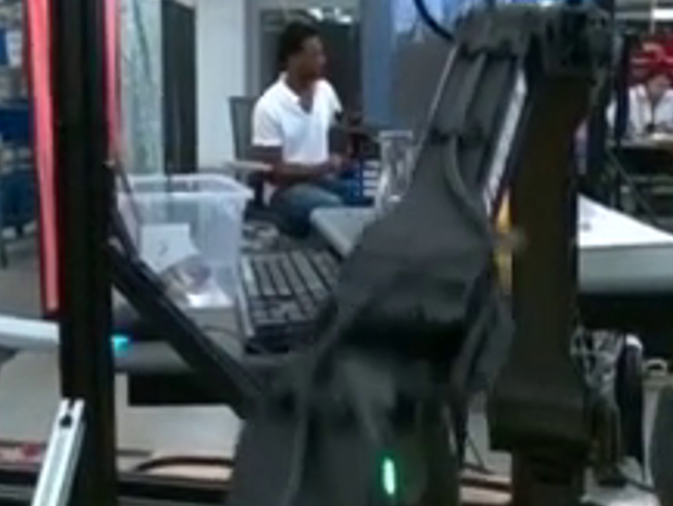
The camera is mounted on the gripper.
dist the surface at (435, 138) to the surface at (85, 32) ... 34.4 centimetres
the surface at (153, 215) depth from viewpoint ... 128.1 centimetres
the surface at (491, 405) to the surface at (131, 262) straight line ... 29.8 centimetres
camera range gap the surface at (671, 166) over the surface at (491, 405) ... 525.0 centimetres
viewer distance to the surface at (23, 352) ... 172.8 centimetres
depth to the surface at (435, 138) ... 52.4 centimetres
